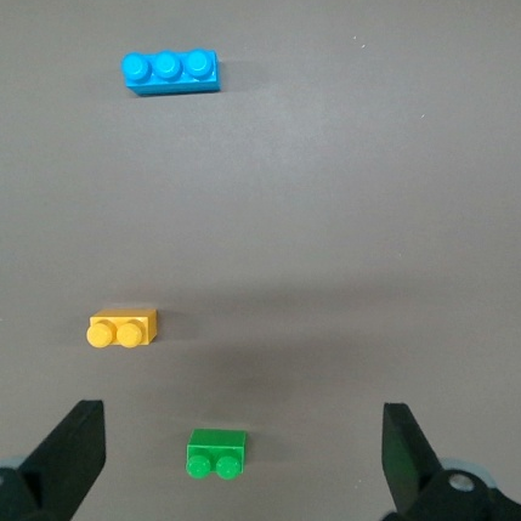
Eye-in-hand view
the yellow block depth value: 0.485 metres
the blue three-stud brick located at (171, 69) depth (from camera): 0.465 metres
camera depth of the green two-stud brick located at (216, 453): 0.514 metres
the green two-stud brick located at (216, 453) - width: 0.064 metres
